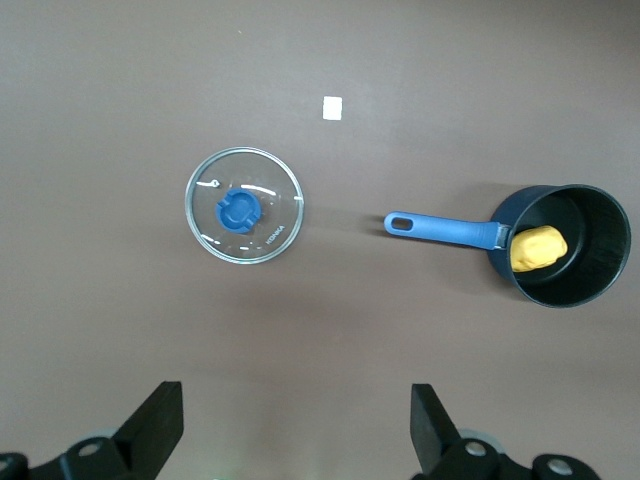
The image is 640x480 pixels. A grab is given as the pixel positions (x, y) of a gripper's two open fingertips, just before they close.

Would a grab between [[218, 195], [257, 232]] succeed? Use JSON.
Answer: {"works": true}

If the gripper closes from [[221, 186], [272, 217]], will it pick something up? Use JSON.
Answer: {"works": true}

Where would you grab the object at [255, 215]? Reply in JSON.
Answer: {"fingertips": [[227, 184], [257, 233]]}

